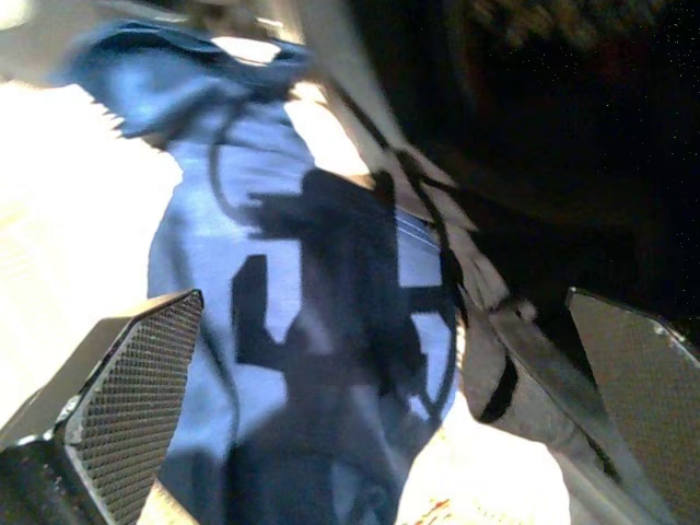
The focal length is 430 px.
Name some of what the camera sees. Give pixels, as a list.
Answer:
- navy cloth (318,327)

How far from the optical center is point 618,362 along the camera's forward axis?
0.086 metres

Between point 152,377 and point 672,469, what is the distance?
97mm

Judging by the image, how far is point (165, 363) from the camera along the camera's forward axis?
0.088 metres

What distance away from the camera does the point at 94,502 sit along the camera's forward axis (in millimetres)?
65

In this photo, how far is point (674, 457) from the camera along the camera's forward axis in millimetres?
76

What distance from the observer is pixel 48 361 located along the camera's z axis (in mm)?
199

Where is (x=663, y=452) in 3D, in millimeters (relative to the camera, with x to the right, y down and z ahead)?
(57, 34, 77)

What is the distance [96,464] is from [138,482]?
14 millimetres

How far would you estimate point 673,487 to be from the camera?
0.076 meters

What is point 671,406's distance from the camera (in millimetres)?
77

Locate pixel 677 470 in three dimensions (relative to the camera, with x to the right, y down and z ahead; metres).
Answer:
(0.059, 0.037, 0.076)

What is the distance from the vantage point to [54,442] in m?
0.057

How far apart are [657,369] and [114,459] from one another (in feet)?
0.318
